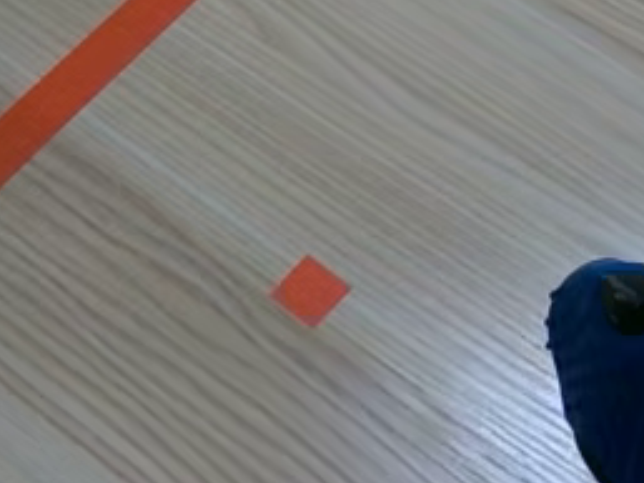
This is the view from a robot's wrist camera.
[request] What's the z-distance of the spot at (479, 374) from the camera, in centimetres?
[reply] In this image, the depth of the spot at (479, 374) is roughly 31.9 centimetres.
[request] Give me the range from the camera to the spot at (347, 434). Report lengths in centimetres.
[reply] The z-distance from the camera to the spot at (347, 434) is 30.6 centimetres.
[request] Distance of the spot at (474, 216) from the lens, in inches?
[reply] The range from the camera to the spot at (474, 216) is 13.5 inches.
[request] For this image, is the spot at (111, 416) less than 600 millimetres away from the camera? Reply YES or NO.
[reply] YES
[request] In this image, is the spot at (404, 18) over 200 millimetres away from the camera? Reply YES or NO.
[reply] YES
